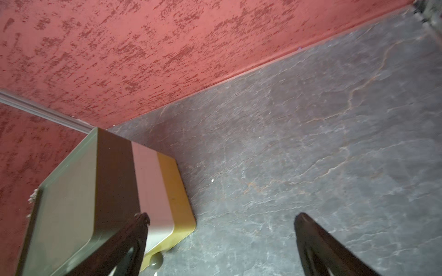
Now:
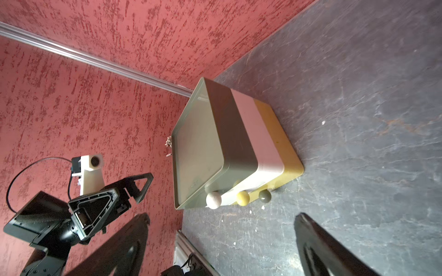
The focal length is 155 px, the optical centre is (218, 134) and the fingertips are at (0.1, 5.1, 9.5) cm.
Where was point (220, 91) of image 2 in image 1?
[116, 144]
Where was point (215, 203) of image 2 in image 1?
out of view
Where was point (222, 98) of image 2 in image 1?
[115, 153]
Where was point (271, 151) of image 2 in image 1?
[164, 210]
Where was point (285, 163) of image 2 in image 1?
[175, 222]
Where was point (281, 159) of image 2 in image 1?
[172, 217]
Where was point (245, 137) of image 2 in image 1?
[135, 197]
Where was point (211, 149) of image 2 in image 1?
[84, 212]
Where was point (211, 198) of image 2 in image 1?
out of view
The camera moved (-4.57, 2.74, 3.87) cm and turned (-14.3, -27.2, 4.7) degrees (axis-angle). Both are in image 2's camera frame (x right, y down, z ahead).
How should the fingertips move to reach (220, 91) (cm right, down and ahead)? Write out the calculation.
Match in image 1: (116, 144)
Lens distortion: small
Corrected for the turn = (116, 144) rotated by (14.3, 27.2, -4.7) degrees = (200, 110)
Parallax in x = 200 - 220 = -20 px
Pixels from centre = 200 - 218 = -18 px
Depth = (focal length × move right - pixels from centre × move ahead) / parallax = (155 × (-4.57) - (-18) × 3.87) / (-20) = (-708.35 - (-69.66)) / (-20) = -638.69 / (-20) = 31.9 cm
Right of the camera ≈ 0.4 cm
Down from the camera ≈ -8.4 cm
From the fingertips = (right, down, depth) - fingertips = (0.4, -8.4, 31.9) - (0.1, 5.1, 9.5) = (0.3, -13.5, 22.4) cm
If I closed now, would that point be between the fingertips? no
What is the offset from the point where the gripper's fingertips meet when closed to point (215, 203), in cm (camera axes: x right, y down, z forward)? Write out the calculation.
Match in image 1: out of view, so can't triangulate
Depth ≈ 27.1 cm
Right of the camera ≈ -0.5 cm
Down from the camera ≈ 11.3 cm
From the fingertips = (right, down, depth) - fingertips = (-0.5, 11.3, 27.1) - (0.1, 5.1, 9.5) = (-0.6, 6.2, 17.6) cm
If I closed now, would that point be between the fingertips? no
